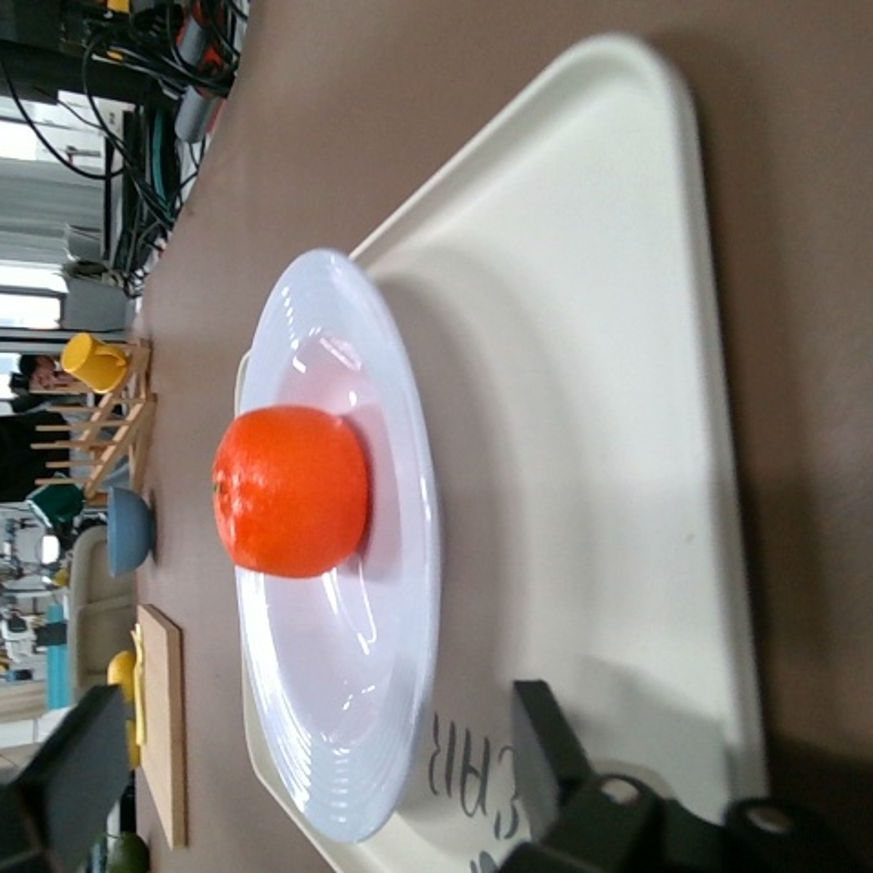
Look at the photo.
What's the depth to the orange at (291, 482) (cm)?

approximately 27.1 cm

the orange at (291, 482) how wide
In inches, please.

approximately 2.5 in

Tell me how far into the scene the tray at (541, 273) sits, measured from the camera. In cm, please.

approximately 19.6 cm

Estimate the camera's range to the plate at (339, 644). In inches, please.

approximately 12.5 in

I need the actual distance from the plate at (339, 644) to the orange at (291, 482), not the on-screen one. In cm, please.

approximately 9.0 cm

